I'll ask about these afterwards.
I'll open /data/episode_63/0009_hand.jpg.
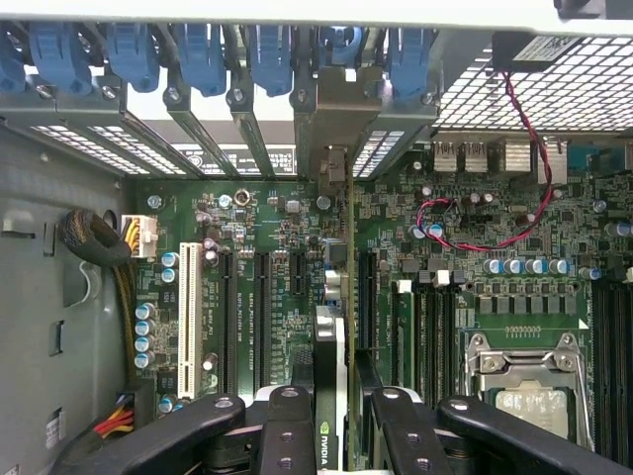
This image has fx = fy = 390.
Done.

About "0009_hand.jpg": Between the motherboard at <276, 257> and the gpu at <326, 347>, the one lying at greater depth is the motherboard.
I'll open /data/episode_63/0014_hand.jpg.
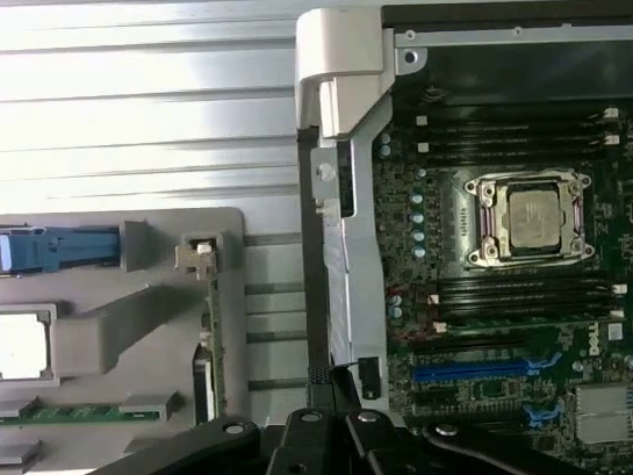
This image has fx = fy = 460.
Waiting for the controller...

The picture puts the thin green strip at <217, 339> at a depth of 11.8 inches.
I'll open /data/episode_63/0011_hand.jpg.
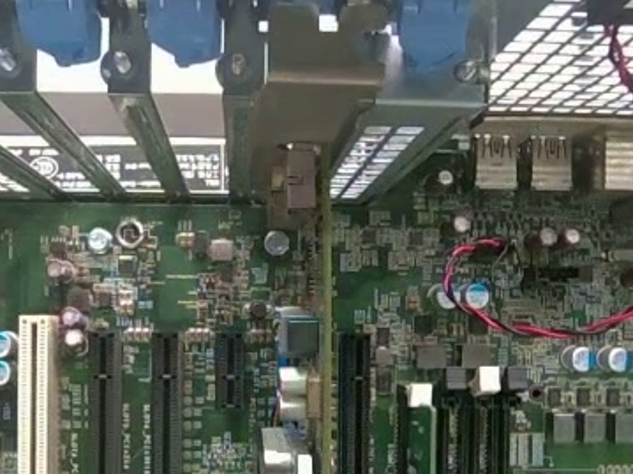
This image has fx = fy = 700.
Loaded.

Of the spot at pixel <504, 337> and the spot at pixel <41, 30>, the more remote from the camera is the spot at pixel <504, 337>.
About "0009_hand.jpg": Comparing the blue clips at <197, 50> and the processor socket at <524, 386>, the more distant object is the processor socket.
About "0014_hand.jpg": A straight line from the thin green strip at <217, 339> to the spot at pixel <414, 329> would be 6.0 inches long.
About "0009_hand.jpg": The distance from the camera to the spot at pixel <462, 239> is 9.2 inches.
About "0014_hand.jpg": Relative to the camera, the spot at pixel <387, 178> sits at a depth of 14.0 inches.
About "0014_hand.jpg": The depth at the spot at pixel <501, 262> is 14.2 inches.
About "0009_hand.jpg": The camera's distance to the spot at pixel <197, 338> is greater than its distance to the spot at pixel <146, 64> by 4.3 inches.
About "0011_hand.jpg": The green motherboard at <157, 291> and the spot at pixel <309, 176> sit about 3.5 inches from each other.
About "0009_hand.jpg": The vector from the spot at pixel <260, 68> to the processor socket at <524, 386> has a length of 8.8 inches.
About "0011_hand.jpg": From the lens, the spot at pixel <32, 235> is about 8.8 inches away.
